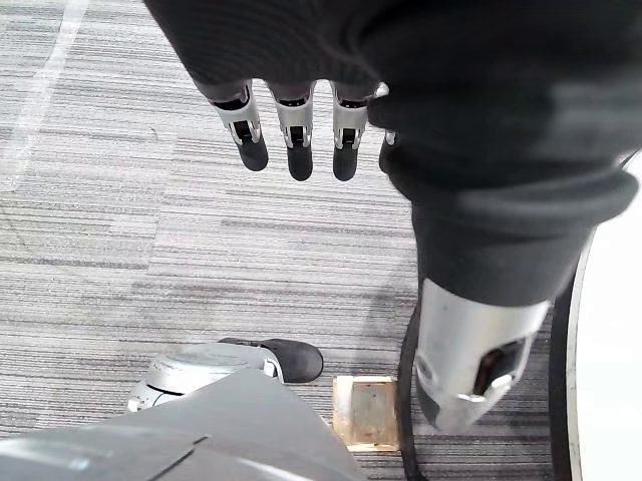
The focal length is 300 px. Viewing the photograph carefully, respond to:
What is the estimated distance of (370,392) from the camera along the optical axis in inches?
20.01

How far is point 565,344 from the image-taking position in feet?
0.75

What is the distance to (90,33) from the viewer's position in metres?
0.74

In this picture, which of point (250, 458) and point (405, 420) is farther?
point (405, 420)

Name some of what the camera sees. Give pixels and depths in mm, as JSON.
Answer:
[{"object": "carpet", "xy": [151, 230], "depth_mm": 588}]

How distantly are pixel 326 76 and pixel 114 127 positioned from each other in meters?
0.77

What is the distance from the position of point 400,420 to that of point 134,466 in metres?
0.49

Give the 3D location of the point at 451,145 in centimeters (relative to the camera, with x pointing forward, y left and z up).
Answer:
(5.5, -2.2, 1.9)

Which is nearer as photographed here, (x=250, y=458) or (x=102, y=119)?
(x=250, y=458)

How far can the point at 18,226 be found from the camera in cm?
57.0

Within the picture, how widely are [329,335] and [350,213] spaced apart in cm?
24.6

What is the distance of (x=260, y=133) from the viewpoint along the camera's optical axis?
0.16 meters

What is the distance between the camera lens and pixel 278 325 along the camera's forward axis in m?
0.54

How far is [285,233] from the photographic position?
0.60m

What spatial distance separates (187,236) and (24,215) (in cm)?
31.0

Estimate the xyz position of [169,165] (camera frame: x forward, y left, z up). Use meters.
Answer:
(0.636, 0.335, 0.174)

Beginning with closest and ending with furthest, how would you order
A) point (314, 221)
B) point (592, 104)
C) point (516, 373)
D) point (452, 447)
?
point (592, 104)
point (516, 373)
point (452, 447)
point (314, 221)

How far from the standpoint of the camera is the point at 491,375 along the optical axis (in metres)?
0.08
